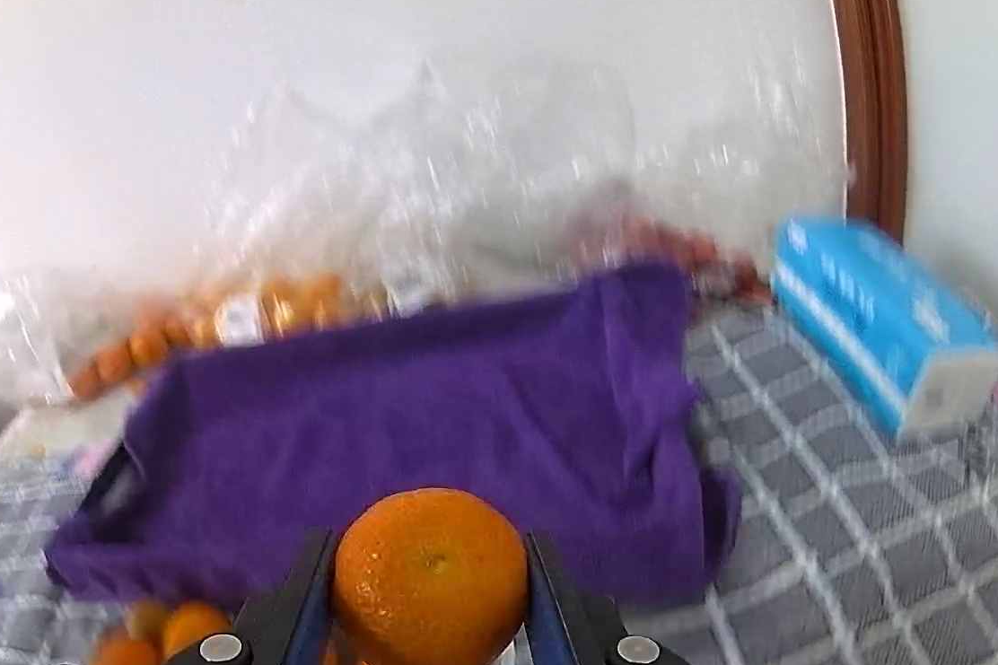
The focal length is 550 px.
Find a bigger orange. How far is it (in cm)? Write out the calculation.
Position in the image: (431, 568)
Endpoints: (333, 585), (526, 585)
Size in the image = 526 - 333 = 193 px
Real size ≈ 3.6 cm
Depth = focal length · real size / size in the image = 550 · 3.6 / 193 = 10.3 cm
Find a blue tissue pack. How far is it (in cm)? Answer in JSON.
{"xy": [870, 329], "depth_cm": 22.0}
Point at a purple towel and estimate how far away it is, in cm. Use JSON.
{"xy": [551, 406], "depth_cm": 29.9}
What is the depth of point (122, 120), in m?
0.449
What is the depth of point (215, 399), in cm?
38.4
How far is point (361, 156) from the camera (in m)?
0.431
